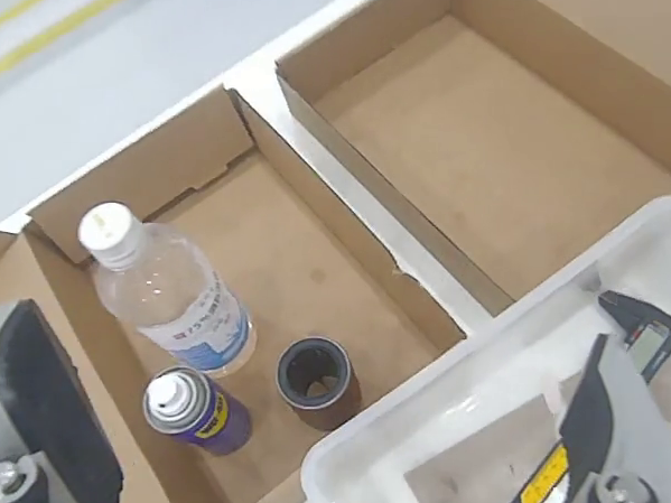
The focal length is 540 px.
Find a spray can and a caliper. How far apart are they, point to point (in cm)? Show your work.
Spray can: at (196, 411), depth ≈ 32.9 cm
Caliper: at (650, 337), depth ≈ 37.7 cm
Offset in the image plane ≈ 31.4 cm
Depth offset = 37.7 - 32.9 = 4.8 cm
Total distance = √(offset in the image plane² + depth offset²) = √(31.4² + 4.8²) = 31.8 cm
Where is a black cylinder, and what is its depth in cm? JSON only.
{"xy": [331, 394], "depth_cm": 34.2}
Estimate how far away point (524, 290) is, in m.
0.423
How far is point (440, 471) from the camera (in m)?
0.380
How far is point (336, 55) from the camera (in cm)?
51.5
